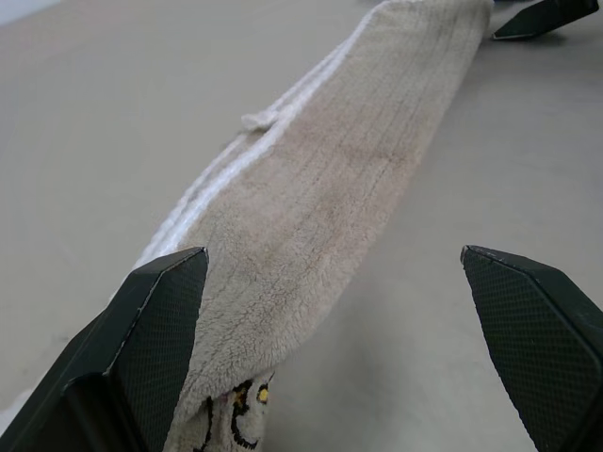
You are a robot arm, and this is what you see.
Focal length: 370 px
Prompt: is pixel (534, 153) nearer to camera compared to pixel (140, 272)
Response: No

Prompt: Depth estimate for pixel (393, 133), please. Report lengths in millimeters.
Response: ~222mm

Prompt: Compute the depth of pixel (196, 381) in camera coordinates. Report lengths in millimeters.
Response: ~122mm

